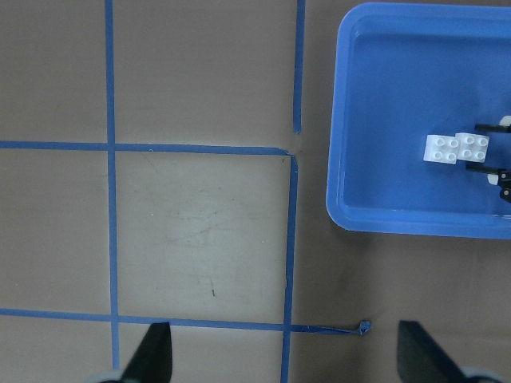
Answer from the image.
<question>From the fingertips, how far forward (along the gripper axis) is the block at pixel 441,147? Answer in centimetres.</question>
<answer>That'd be 29.4 cm.</answer>
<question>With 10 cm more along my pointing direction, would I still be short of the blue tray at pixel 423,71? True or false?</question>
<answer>True</answer>
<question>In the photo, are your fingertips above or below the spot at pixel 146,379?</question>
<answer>In the photo, the fingertips are above the spot at pixel 146,379.</answer>
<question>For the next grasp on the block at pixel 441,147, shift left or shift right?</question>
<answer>The block at pixel 441,147? right.</answer>
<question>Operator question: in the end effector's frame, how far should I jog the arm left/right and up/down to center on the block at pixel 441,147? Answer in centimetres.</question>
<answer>Aligning the claw with the block at pixel 441,147 in the gripper's frame takes 20.9 cm right and 8.2 cm up.</answer>
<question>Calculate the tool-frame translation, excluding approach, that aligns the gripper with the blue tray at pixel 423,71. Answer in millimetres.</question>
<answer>The gripper should go 192 mm right and 175 mm up.</answer>
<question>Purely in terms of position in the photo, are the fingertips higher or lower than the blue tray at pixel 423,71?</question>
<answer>The fingertips are lower in the photo.</answer>
